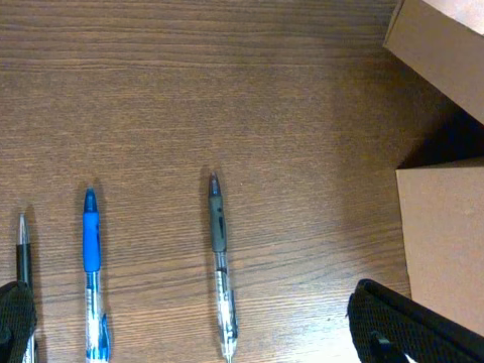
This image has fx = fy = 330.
Query: How much further along its pointing direction must the tool tip go to reach the level of the box at (452, 36)?
Result: 5.8 in.
Query: I need to point straight at the blue pen at (98, 339). How much left/right, how much up/down?
Result: Left 2.7 in, down 5.1 in.
Query: so is the box at (452, 36) left of the tool tip or what
Result: No.
Query: How much further along its pointing direction must the tool tip go to reach the level of the blue pen at (98, 339)?
Result: 3.4 in.
Query: Looking through the gripper camera, what's the vertical distance between the gripper's aim line and the box at (452, 36)?
Result: Up 2.6 in.
